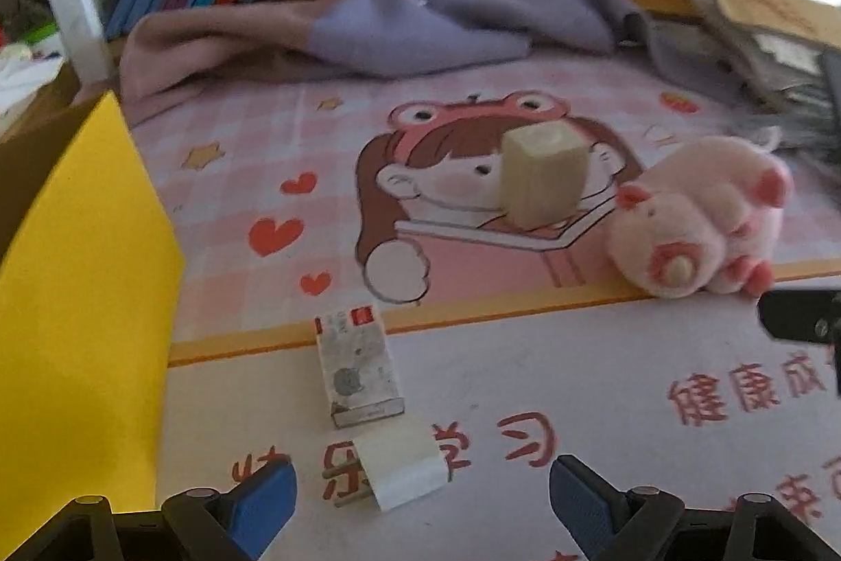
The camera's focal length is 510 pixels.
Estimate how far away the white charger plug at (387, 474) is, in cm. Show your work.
True span ≈ 3.2 cm
Endpoints: (367, 428), (400, 505)
Span in pixels = sqrt((400 - 367)^2 + (505 - 428)^2) = 84 px
Distance from the camera = focal length * true span / span in pixels = 510 * 3.2 / 84 = 19.4 cm
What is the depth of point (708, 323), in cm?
24.2
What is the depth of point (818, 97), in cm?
32.2
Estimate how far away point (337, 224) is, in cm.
29.1
